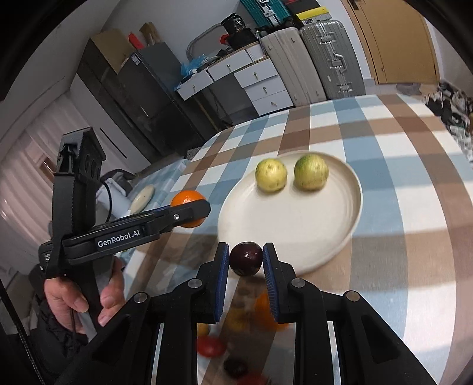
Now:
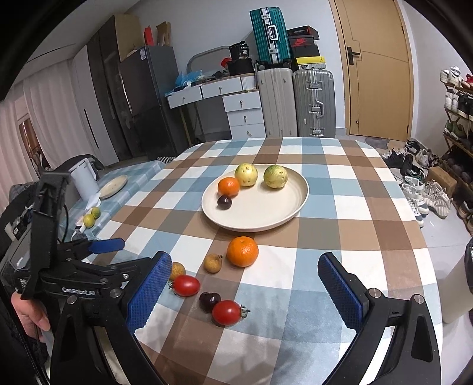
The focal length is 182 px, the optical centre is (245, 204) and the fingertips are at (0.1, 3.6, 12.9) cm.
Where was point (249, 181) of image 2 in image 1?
[277, 184]
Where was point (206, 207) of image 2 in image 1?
[223, 232]
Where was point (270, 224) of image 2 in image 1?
[317, 262]
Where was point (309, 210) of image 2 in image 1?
[366, 220]
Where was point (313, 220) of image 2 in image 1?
[371, 238]
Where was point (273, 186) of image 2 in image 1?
[310, 188]
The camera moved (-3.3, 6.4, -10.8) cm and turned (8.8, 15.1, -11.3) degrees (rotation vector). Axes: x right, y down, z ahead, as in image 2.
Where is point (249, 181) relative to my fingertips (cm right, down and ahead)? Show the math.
Same point in image 1: (277, 184)
Lens distortion: small
With the camera's turn undone = (277, 184) rotated by (-8.8, -15.1, 11.3) degrees = (229, 214)
Disparity in y = 214 − 181 = 33 px
Pixels from centre = 214 − 204 = 10 px
Depth = (focal length × move down − pixels from centre × move ahead) / disparity = (182 × 6.4 − 10 × (-10.8)) / 33 = (1164.8 − (-108)) / 33 = 1272.8 / 33 = 38.6 cm
Right of the camera = (x − centre x) × depth / focal length = (249 − 245) × 38.6 / 182 = 0.8 cm
Down from the camera = (y − centre y) × depth / focal length = (181 − 204) × 38.6 / 182 = -4.9 cm
Offset = (right, down, depth) − fingertips = (0.8, -4.9, 38.6) − (0.1, 3.6, 12.9) = (0.7, -8.5, 25.7) cm
Would the fingertips close on that exact spot? no
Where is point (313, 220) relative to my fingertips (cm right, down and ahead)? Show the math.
Same point in image 1: (371, 238)
Lens distortion: too large to triangulate
Depth by eye ≈ 29.8 cm
Right of the camera ≈ 11.8 cm
Down from the camera ≈ 2.7 cm
Offset = (right, down, depth) − fingertips = (11.8, 2.7, 29.8) − (0.1, 3.6, 12.9) = (11.7, -0.9, 16.9) cm
Would the fingertips close on that exact spot? no
